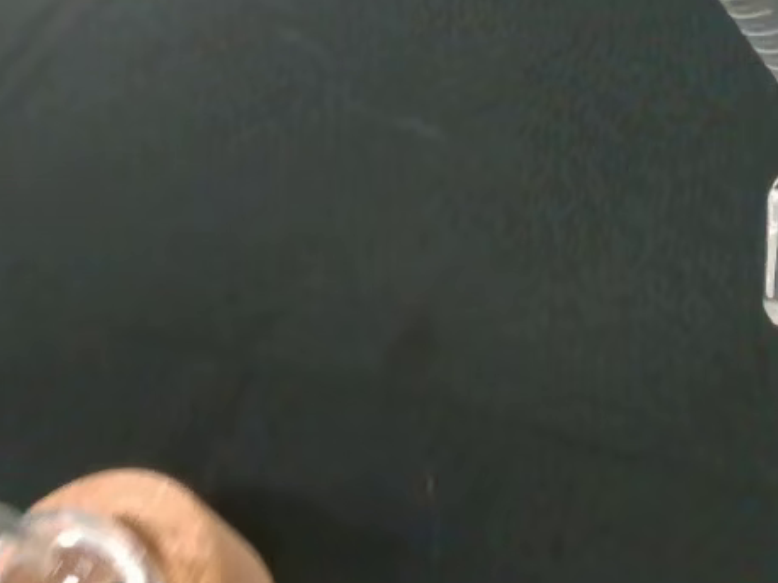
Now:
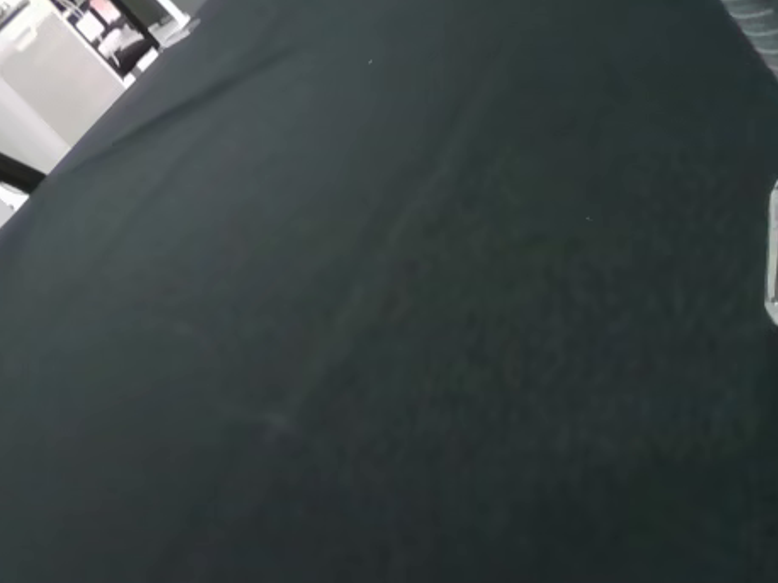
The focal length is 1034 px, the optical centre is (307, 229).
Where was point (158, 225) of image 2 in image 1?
out of view
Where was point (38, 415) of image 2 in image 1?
[130, 84]
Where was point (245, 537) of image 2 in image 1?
[411, 209]
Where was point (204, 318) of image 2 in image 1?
[309, 29]
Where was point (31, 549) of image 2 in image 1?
[177, 195]
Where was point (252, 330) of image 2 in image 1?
[369, 49]
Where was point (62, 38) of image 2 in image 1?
out of view
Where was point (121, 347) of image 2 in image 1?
[214, 38]
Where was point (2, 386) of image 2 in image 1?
[68, 50]
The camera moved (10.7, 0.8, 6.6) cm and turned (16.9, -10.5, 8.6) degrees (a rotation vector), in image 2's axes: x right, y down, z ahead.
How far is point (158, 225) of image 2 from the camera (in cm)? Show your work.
Same point in image 1: out of view, so can't triangulate
Depth ≈ 46.3 cm
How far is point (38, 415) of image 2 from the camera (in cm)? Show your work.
Same point in image 1: (130, 84)
Lens distortion: small
Corrected for the turn = (130, 84) rotated by (-16.9, 10.5, -8.6) degrees = (325, 405)
Shift in x = 325 - 38 = 287 px
Pixels from centre = 325 - 307 = 18 px
Depth = (focal length * move right - pixels from centre * move ahead) / shift = (1034 * 10.7 - 18 * 6.6) / 287 = (11063.8 - 118.8) / 287 = 10945 / 287 = 38.1 cm
